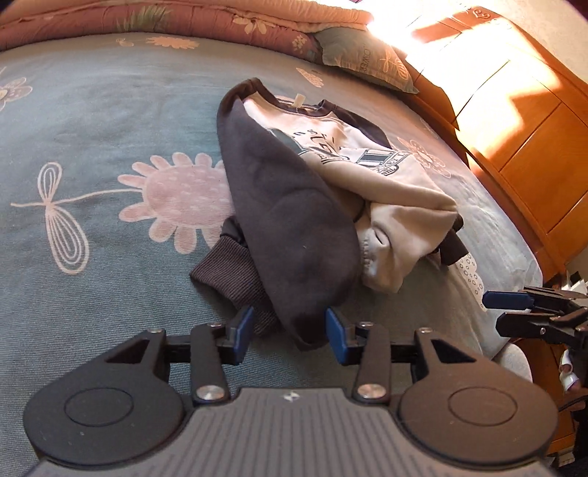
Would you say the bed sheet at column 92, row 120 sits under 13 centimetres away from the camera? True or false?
False
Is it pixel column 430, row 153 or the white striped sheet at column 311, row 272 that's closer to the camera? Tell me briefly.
I can't find the white striped sheet in this picture.
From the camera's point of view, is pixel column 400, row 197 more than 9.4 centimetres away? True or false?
True
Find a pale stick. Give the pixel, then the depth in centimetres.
There isn't a pale stick in this view.
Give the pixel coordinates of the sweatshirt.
column 353, row 172
